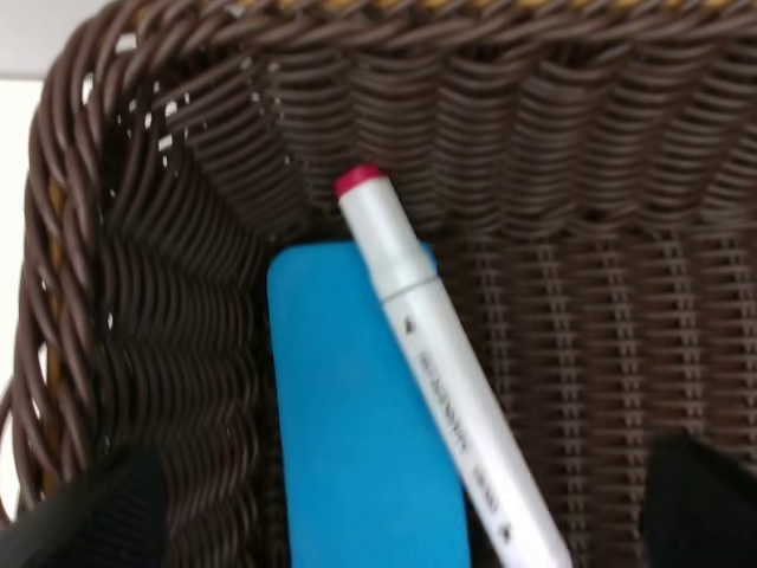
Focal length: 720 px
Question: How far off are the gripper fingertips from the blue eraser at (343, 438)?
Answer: 13.4 centimeters

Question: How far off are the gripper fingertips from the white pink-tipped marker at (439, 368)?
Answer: 11.4 centimeters

